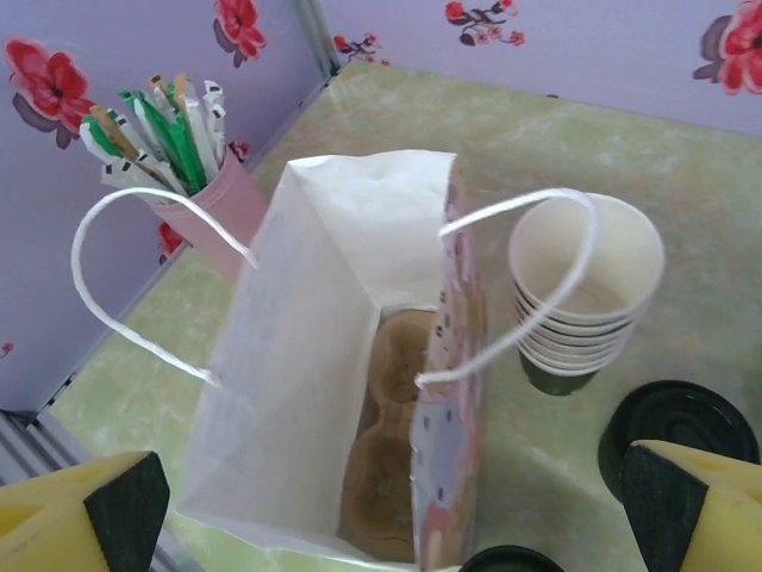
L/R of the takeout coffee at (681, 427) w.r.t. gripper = Right.
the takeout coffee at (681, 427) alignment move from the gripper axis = Right 20 cm, down 14 cm.
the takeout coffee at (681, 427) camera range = 31 cm.
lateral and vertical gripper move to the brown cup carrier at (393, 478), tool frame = Right 1 cm, down 27 cm.
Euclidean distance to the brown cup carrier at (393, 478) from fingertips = 36 cm.
